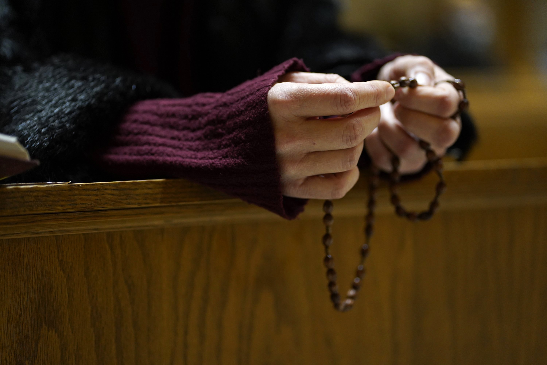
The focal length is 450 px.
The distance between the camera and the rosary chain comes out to 36.8 cm.
